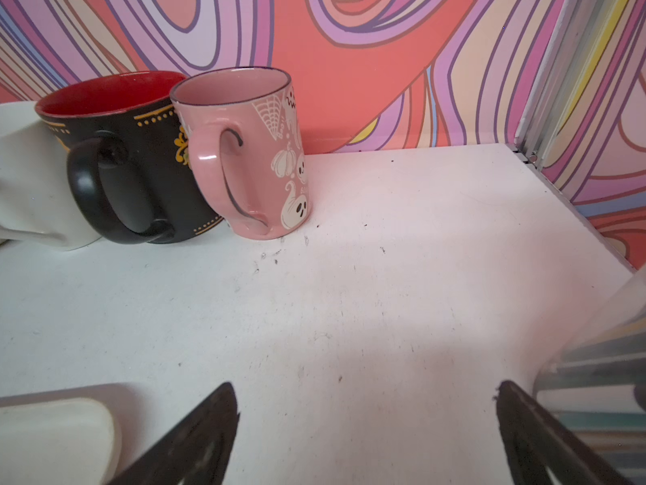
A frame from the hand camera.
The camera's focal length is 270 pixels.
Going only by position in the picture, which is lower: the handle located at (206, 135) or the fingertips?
The fingertips are lower in the picture.

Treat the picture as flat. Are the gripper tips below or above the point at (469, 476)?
In the picture, the gripper tips are above the point at (469, 476).

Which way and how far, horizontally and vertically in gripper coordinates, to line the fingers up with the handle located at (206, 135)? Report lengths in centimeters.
Go 9.1cm left and 6.7cm up.

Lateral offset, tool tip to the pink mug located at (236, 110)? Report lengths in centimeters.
That's 8.0cm left.

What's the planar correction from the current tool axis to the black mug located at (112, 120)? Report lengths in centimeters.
Shift 16.8cm left and 7.4cm up.

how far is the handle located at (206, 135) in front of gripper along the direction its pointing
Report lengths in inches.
4.4in forward.

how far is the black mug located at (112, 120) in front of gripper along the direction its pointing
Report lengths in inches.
The black mug located at (112, 120): 5.6in.

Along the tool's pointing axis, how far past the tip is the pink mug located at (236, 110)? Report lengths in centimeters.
Roughly 13.4cm ahead of the tips.

